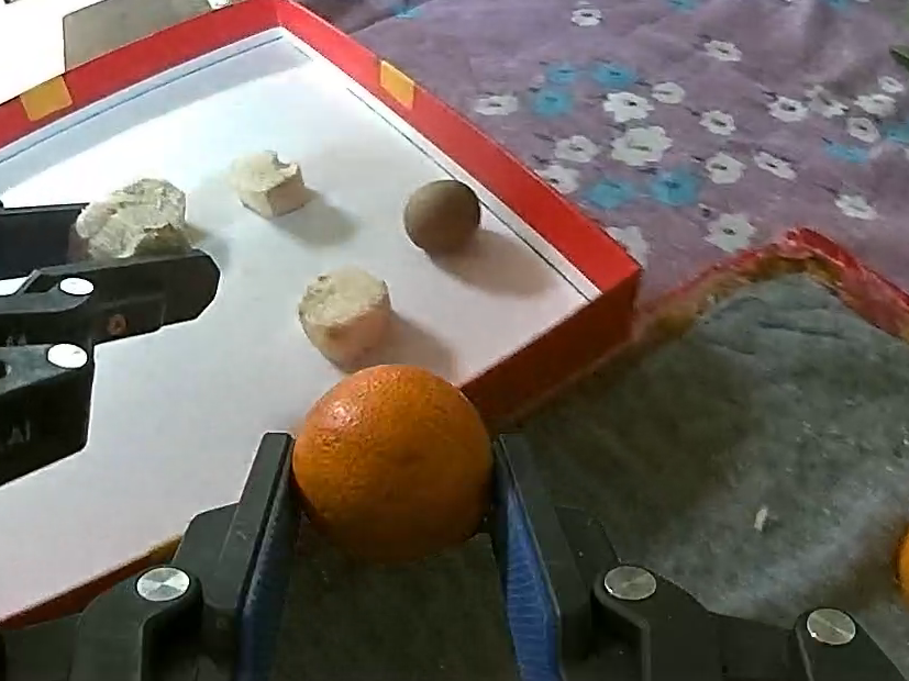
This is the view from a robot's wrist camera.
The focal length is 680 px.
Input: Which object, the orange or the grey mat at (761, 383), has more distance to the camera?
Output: The grey mat.
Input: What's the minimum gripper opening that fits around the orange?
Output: About 3.2 cm.
